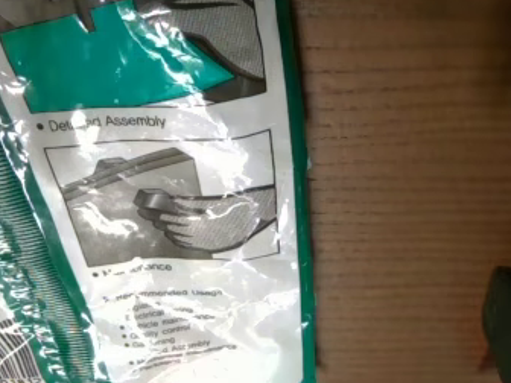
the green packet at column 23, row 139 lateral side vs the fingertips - Left.
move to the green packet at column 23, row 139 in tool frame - 4.3 cm left, 2.7 cm up and 2.5 cm forward.
